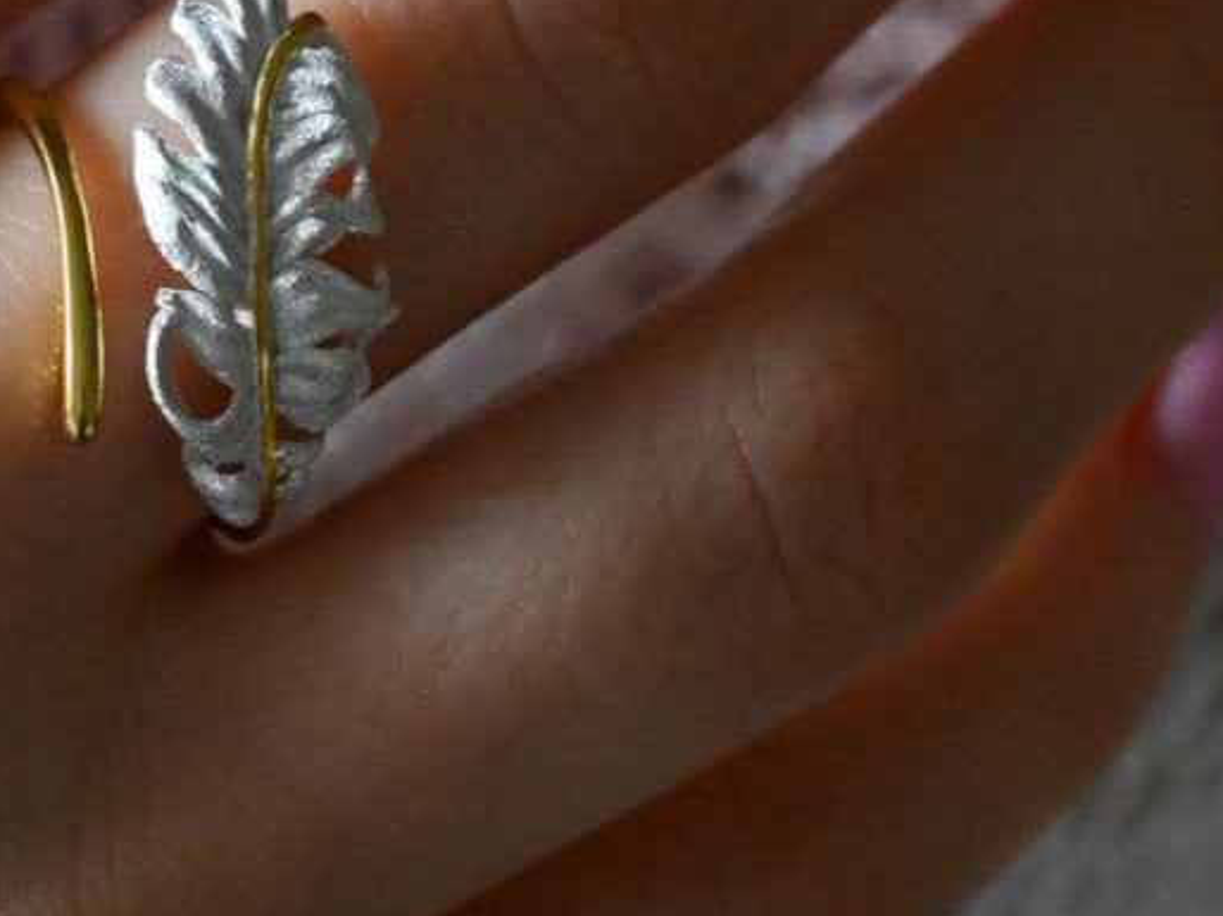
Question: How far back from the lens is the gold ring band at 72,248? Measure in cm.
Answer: Around 21.5 cm

